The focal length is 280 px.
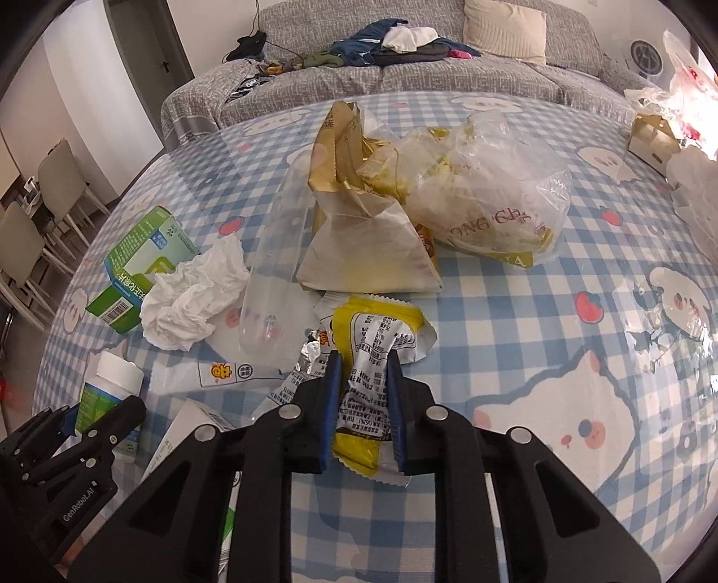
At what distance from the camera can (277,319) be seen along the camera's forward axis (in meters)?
0.161

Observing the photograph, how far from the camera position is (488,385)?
12.2 centimetres

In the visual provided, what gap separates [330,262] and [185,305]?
3.41 inches

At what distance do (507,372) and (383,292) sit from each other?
0.079 meters

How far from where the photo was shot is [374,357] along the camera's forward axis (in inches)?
4.56

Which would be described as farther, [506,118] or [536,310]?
[506,118]

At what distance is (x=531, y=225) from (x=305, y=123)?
13.49 inches

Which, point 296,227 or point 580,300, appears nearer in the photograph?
point 580,300

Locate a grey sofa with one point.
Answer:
(448, 76)

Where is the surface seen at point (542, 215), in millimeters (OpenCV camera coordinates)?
(92, -40, 118)

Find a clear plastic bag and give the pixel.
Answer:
[493, 202]

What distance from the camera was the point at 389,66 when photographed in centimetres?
72.3

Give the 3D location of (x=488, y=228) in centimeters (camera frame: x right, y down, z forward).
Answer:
(6.3, -3.2, 12.9)

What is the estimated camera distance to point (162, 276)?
0.482 feet

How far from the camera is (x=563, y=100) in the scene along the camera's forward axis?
61.8 centimetres

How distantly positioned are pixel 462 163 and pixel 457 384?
11.4cm

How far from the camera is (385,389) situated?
0.107 meters

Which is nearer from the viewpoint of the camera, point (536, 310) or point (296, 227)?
point (536, 310)

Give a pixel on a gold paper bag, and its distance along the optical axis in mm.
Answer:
(359, 215), 111 mm

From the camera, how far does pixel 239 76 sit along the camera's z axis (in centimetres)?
87.9

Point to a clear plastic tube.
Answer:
(278, 268)

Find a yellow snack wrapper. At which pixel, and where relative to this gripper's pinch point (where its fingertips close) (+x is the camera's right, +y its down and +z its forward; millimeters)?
[377, 340], offset (4, -15, -9)
